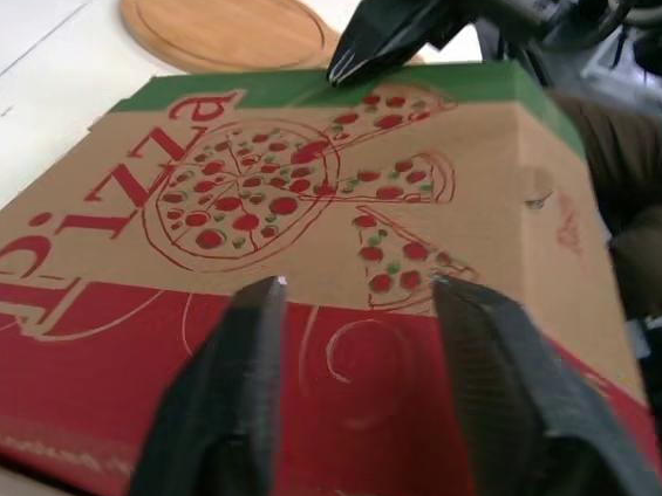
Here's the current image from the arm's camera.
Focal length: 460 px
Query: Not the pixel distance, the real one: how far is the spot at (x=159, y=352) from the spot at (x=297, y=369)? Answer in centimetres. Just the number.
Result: 3.9
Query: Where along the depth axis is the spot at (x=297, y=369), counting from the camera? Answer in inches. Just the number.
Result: 4.4
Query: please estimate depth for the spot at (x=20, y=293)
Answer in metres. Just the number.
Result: 0.150
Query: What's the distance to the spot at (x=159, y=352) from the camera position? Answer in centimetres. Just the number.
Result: 12.3
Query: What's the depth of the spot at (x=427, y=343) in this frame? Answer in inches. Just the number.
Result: 4.4
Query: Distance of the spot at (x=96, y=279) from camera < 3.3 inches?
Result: No
